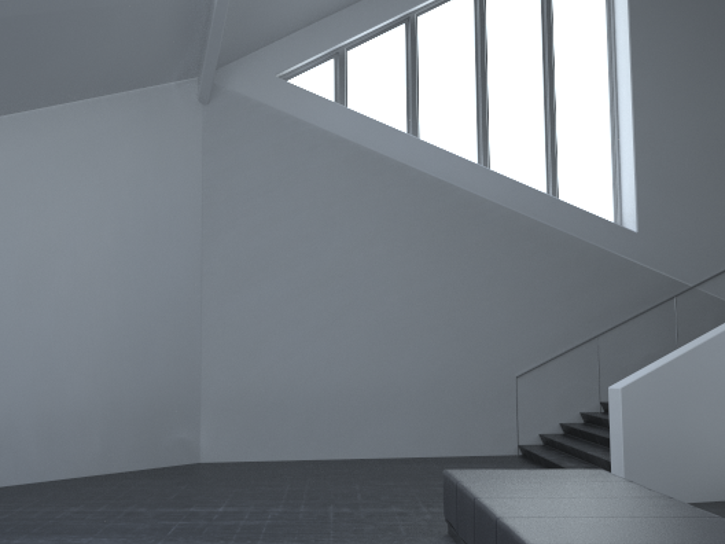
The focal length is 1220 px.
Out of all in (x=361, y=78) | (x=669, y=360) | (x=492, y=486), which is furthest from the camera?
(x=361, y=78)

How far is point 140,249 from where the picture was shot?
695 inches

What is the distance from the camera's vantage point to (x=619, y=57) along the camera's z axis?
71.5ft

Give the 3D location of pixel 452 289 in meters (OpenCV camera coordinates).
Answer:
(1.47, 0.27, 20.15)

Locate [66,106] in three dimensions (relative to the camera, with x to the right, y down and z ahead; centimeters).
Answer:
(-409, -228, 1654)

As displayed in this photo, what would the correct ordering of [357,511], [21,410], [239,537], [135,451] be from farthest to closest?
[135,451] → [21,410] → [357,511] → [239,537]

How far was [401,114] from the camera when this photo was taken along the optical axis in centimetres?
2074

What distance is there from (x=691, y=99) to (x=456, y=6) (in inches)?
177

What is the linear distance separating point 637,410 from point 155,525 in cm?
537

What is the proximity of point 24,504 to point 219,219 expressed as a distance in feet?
22.2

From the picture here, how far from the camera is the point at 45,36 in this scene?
15.1 metres

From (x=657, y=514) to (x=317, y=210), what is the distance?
11.9 m

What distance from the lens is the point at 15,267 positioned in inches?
610

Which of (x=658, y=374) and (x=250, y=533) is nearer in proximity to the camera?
(x=250, y=533)

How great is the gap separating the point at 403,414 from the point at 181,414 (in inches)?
143

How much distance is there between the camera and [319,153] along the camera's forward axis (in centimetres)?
1961

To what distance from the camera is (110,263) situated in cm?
1707

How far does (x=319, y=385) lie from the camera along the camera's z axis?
19.3m

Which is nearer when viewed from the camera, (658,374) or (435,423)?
(658,374)

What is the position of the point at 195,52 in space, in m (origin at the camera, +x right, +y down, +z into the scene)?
(-2.55, -3.35, 18.38)

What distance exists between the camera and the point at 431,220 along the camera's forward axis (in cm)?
2012

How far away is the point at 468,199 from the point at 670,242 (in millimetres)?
3789

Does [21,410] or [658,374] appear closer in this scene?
[658,374]
